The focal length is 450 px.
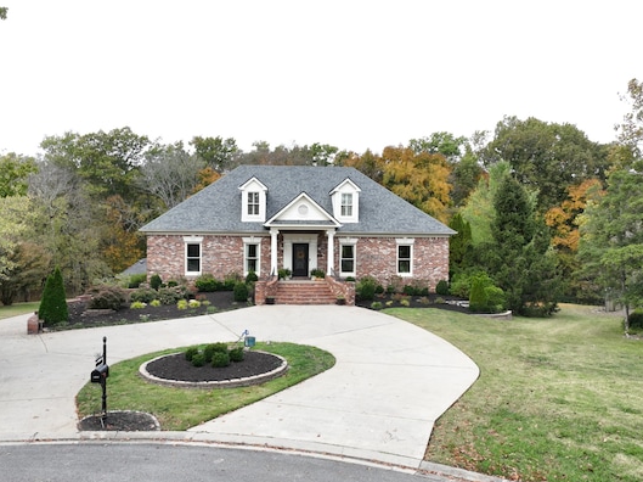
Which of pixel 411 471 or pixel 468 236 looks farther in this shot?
pixel 468 236

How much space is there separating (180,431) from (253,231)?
18.7 meters

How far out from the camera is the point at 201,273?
80.8 ft

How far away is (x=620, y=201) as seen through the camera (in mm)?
17109

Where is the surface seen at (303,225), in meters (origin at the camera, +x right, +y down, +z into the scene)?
(-0.97, -0.78, 23.43)

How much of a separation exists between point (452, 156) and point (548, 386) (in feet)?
140

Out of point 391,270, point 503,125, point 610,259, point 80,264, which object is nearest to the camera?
point 610,259

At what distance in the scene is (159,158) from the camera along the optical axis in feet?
133

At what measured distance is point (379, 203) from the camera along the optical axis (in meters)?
27.2

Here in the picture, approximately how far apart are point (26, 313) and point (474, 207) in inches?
1072

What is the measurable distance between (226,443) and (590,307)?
34.6 m

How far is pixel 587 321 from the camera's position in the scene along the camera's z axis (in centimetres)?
2123

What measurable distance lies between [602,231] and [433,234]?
9222mm

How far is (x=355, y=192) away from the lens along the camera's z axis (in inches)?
1022

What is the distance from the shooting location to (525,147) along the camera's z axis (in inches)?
1734

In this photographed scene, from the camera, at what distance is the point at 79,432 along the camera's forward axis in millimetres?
6309

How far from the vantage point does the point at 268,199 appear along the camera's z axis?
26828mm

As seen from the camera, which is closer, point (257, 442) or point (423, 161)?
point (257, 442)

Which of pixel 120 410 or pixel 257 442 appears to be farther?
pixel 120 410

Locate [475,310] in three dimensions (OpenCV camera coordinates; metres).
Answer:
(6.85, 3.12, 20.19)

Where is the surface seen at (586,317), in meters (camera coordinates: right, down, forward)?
(13.78, 3.98, 23.86)

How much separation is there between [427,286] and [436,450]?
20.1 m

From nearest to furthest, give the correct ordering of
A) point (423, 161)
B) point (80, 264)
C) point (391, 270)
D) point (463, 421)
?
1. point (463, 421)
2. point (391, 270)
3. point (80, 264)
4. point (423, 161)
